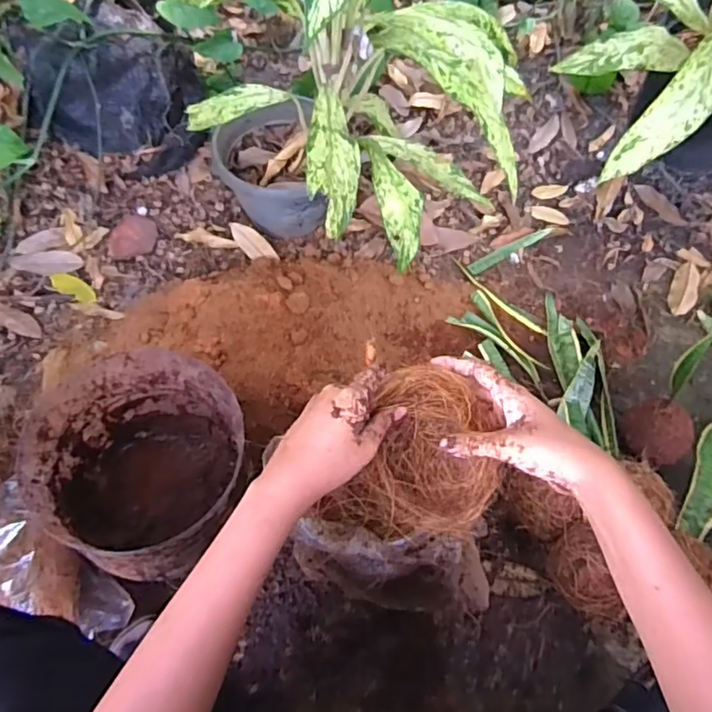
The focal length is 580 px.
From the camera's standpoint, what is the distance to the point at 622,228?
3.720 feet

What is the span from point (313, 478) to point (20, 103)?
1.014 meters

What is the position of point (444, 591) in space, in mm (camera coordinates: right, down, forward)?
(117, 311, 766)

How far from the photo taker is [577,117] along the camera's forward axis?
1.199 meters

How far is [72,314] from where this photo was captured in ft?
3.418

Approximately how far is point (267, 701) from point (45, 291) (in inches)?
30.36

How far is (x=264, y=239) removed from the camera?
1091mm

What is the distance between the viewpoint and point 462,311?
1.032 metres

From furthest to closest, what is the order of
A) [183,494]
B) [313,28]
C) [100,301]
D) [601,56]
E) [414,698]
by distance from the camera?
[100,301], [601,56], [183,494], [414,698], [313,28]

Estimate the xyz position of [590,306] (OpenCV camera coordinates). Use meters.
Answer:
(0.433, -0.091, 1.048)

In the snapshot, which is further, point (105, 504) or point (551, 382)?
point (551, 382)

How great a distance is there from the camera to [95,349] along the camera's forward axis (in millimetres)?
1008

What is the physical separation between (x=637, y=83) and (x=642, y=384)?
2.274ft

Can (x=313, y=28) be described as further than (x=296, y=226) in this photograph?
No

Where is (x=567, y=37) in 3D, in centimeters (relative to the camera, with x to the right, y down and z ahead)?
(47.2, -70.8, 125.5)

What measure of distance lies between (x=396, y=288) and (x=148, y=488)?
524 mm

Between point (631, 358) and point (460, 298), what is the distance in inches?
12.39

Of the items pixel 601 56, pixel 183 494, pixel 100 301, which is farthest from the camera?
pixel 100 301

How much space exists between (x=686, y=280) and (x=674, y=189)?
8.21 inches

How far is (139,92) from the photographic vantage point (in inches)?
42.44

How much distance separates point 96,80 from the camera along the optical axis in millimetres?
1020

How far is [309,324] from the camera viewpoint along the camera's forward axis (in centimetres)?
98.3

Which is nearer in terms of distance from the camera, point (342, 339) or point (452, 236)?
point (342, 339)
